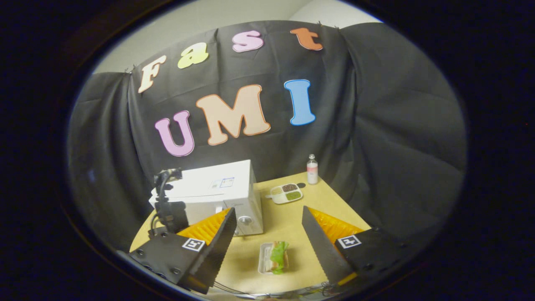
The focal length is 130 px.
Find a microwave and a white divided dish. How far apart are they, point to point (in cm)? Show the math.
Microwave: at (225, 190), depth: about 39.9 cm
White divided dish: at (285, 193), depth: about 67.2 cm
Gap in the image plane: about 25.0 cm
Depth gap = 67.2 - 39.9 = 27.3 cm
Straight-line distance = sqrt(gap in the image plane^2 + depth gap^2) = sqrt(25.0^2 + 27.3^2) = 37.0 cm
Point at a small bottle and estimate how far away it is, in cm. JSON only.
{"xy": [312, 169], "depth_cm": 68.7}
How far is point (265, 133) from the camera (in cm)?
74.7
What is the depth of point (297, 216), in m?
0.511
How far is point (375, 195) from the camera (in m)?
0.700
